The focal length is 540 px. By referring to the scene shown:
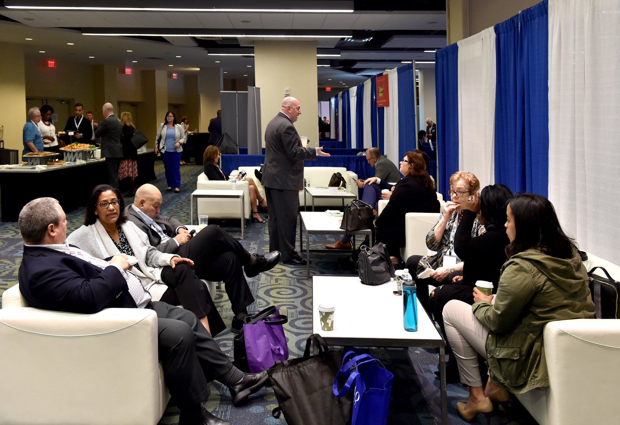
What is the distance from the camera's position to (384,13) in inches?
352

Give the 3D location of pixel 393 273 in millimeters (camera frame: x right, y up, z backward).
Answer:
(509, -373, -3297)

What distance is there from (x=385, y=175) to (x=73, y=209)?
17.4ft

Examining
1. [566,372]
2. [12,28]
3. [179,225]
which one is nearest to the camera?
[566,372]

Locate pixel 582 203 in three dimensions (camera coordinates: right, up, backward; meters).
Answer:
(1.74, 0.05, -3.46)

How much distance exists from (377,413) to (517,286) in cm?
76

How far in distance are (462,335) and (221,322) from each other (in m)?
1.52

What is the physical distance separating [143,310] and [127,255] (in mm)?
798

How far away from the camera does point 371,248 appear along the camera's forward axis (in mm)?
3355

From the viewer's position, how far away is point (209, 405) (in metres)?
2.78

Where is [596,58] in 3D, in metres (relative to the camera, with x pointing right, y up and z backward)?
(1.72, 0.92, -3.24)

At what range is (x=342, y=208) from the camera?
7.98 m

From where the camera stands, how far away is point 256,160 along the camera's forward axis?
9.52 m

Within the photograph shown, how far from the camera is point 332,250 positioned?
6.07 meters

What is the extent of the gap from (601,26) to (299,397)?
2713mm

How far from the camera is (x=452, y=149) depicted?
6.08 m

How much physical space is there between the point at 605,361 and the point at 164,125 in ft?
32.3

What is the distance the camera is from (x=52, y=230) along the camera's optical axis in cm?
231

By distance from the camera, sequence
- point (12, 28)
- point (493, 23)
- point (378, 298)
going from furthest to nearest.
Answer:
point (12, 28)
point (493, 23)
point (378, 298)

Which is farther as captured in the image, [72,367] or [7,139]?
[7,139]

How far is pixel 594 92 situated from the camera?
3.27 m

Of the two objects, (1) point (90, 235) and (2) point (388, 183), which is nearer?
(1) point (90, 235)

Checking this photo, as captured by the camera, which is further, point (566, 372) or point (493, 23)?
point (493, 23)
